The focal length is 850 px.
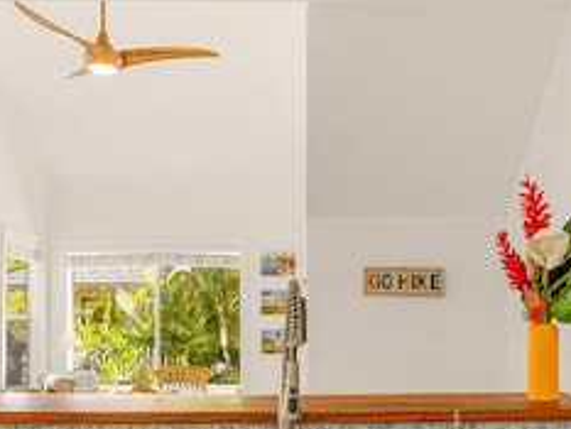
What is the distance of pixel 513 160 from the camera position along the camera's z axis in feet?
11.6

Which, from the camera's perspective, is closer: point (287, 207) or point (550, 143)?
point (550, 143)

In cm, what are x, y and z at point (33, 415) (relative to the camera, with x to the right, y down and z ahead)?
(-71, 57, 235)

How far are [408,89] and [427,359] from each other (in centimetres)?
131

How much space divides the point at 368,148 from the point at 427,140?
247mm

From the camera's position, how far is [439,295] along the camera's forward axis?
3903mm

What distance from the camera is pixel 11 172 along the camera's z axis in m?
7.53

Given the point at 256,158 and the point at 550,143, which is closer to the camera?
the point at 550,143

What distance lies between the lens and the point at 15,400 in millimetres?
2608

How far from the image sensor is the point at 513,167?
140 inches

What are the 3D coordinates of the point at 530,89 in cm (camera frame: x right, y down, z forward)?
(93, -46, 324)

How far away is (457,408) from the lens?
2.35 metres

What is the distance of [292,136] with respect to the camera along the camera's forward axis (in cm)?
804

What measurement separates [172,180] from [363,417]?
639 cm

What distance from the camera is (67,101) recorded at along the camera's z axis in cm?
777

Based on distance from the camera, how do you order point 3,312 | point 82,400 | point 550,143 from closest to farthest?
point 82,400, point 550,143, point 3,312

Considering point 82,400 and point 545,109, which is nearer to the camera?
point 82,400

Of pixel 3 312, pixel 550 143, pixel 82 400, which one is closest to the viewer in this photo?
pixel 82 400

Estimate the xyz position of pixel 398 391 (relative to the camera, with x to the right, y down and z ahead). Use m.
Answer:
(0.54, 0.84, 3.91)

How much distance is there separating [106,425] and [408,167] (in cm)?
185

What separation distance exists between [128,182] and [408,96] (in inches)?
219

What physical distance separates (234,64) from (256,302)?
2367mm

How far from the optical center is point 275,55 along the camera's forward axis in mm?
7072
